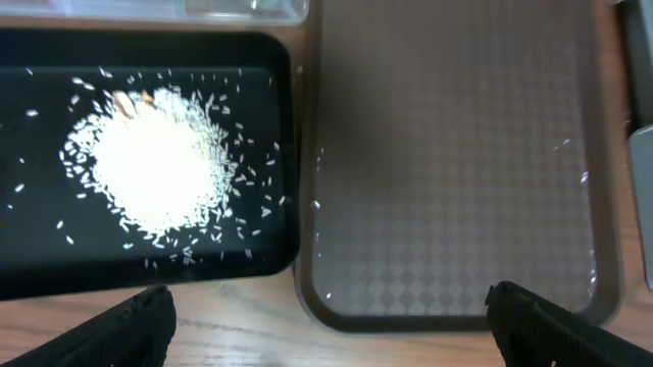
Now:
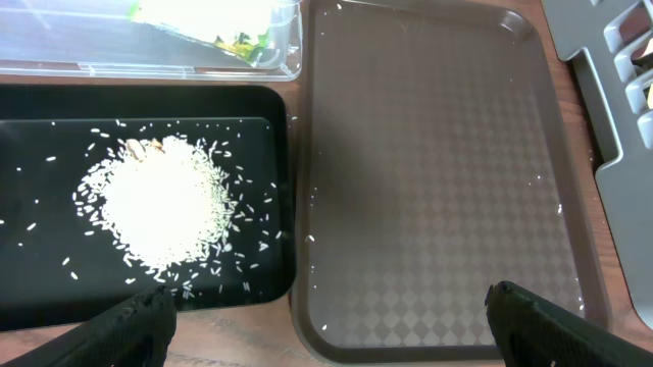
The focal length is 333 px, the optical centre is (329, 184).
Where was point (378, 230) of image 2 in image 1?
[387, 197]
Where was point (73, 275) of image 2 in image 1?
[69, 240]
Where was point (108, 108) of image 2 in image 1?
[91, 56]
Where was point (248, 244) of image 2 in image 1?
[250, 209]
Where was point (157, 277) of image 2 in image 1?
[156, 243]
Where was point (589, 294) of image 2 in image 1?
[602, 268]
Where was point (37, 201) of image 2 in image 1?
[22, 160]
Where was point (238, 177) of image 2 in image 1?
[238, 137]
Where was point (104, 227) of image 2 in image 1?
[97, 190]
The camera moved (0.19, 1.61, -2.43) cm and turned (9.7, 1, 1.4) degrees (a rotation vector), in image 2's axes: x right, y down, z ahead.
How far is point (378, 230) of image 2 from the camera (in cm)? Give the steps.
Same point in image 1: (387, 197)
Lens distortion: small
Corrected for the turn = (387, 197) rotated by (-9.7, -1, -1.4) degrees = (383, 253)
Shift in y = 253 - 230 = 23 px
Pixels from centre = 253 - 184 = 69 px
Depth = (focal length * move down - pixels from centre * move ahead) / shift = (333 * 1.61 - 69 * (-2.43)) / 23 = (536.13 - (-167.67)) / 23 = 703.8 / 23 = 30.6 cm
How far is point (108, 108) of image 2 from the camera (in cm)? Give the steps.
Same point in image 1: (91, 56)
Lens distortion: small
Corrected for the turn = (91, 56) rotated by (-9.7, -1, -1.4) degrees = (91, 122)
Shift in x = 91 - 108 = -17 px
Pixels from centre = 91 - 329 = -238 px
Depth = (focal length * move right - pixels from centre * move ahead) / shift = (333 * 0.19 - (-238) * (-2.43)) / (-17) = (63.27 - 578.34) / (-17) = -515.07 / (-17) = 30.3 cm
